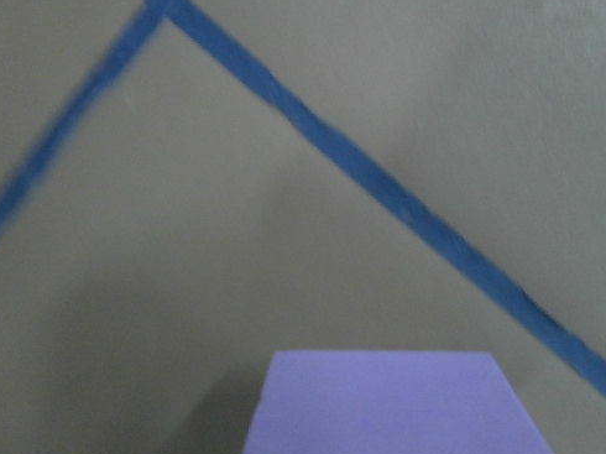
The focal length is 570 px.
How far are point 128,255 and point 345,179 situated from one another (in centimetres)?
8.6

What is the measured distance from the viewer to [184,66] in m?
0.21

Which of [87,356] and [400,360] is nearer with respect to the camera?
[400,360]

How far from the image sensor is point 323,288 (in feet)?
0.69

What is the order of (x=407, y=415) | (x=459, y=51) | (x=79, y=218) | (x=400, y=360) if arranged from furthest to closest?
(x=79, y=218) > (x=459, y=51) > (x=400, y=360) > (x=407, y=415)

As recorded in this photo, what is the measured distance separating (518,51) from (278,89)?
0.281 ft

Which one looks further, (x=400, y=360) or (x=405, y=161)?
(x=405, y=161)

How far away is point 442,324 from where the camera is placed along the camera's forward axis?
8.14 inches

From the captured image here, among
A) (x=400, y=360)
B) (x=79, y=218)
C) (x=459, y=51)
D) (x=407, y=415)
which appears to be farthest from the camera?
(x=79, y=218)

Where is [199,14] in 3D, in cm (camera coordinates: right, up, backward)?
(-3.7, 7.7, -20.7)

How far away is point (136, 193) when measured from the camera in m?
0.22

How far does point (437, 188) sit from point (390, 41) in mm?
55

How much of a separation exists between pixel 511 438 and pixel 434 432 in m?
0.02

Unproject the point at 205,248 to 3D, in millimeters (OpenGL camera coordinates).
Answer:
(-36, -8, -215)

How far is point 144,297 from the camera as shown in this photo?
0.22 metres

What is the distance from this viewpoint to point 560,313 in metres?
0.20

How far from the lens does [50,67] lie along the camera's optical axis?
0.21m

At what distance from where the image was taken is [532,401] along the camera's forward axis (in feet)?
0.67

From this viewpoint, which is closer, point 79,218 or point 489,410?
point 489,410

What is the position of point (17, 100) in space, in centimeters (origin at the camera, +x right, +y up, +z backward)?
(-10.7, 4.7, -21.8)

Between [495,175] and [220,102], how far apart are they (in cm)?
10.2

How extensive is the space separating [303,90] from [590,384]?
0.15 meters

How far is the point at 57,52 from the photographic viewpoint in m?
0.21
